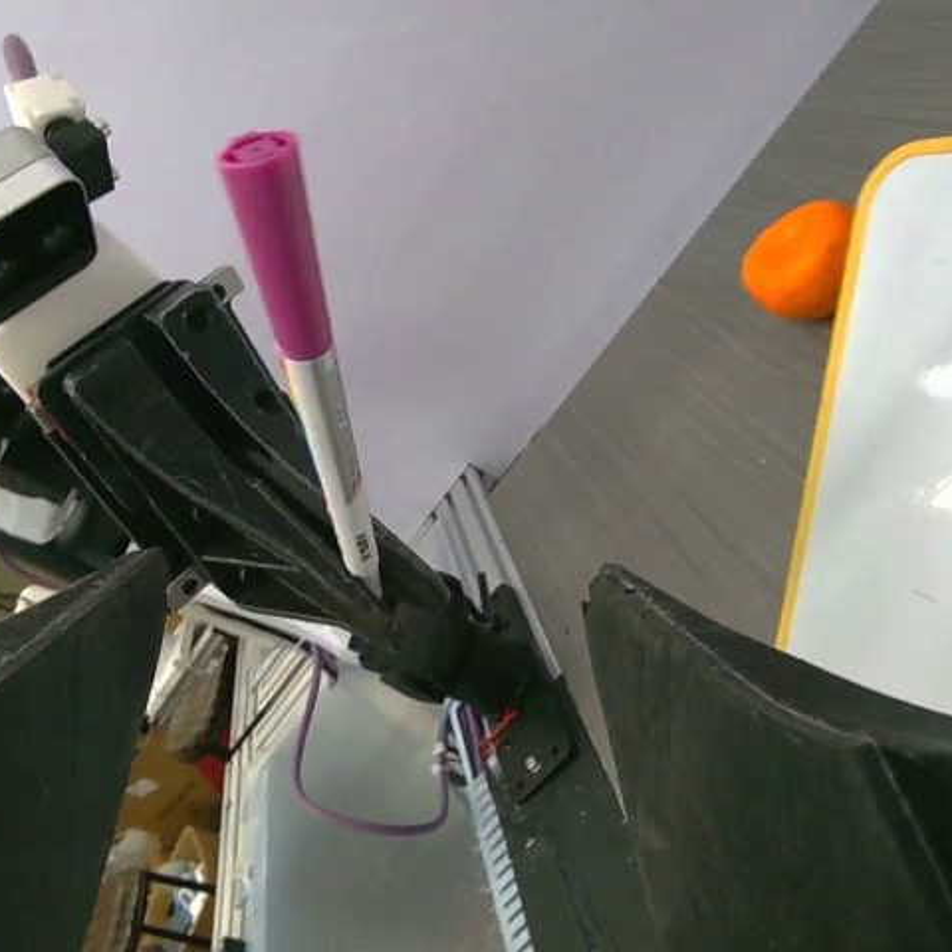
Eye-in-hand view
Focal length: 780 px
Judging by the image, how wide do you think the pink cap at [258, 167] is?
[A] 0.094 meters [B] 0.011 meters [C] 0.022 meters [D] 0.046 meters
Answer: B
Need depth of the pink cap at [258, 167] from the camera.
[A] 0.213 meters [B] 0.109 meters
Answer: B
